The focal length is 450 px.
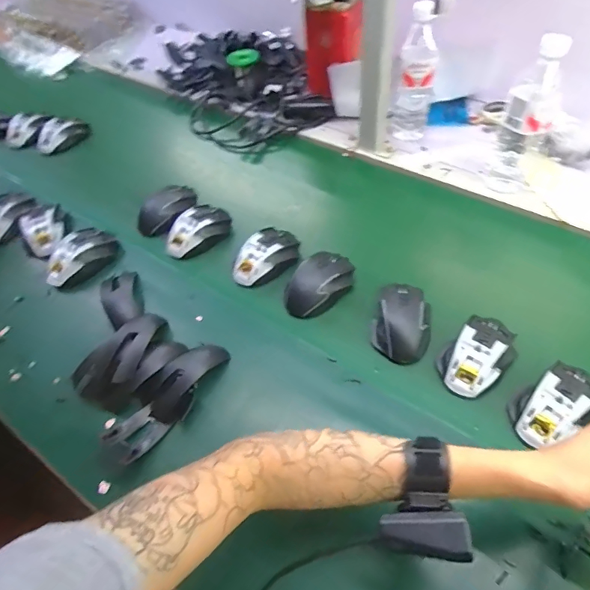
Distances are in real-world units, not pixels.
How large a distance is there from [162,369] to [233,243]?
0.877ft

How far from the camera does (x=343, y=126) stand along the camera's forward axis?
916mm

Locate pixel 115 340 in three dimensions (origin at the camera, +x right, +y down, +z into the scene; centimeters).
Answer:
(-22.8, 5.8, 57.5)

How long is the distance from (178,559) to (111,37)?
1314mm

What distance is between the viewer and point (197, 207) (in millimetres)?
763

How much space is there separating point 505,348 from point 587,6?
2.082 feet

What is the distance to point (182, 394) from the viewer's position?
1.795ft

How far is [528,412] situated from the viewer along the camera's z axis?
0.503 metres

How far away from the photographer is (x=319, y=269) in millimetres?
638

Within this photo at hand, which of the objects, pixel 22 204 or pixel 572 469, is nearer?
pixel 572 469

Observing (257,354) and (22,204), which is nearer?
(257,354)

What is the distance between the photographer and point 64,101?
48.36 inches

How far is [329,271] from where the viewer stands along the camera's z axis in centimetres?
63.6

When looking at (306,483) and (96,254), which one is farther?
(96,254)

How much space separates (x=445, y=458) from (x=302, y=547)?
19.4 centimetres

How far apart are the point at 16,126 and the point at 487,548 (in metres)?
1.166

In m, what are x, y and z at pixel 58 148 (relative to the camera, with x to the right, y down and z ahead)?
(-0.521, -0.322, 0.994)

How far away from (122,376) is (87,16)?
1021 millimetres

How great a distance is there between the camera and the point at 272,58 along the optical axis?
105.2 centimetres

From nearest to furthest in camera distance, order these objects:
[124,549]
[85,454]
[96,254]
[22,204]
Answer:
1. [124,549]
2. [85,454]
3. [96,254]
4. [22,204]

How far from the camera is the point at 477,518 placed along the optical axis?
0.463 m

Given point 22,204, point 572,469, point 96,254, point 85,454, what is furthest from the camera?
point 22,204

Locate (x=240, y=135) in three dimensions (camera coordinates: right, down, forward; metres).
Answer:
(-0.110, -0.321, 0.914)
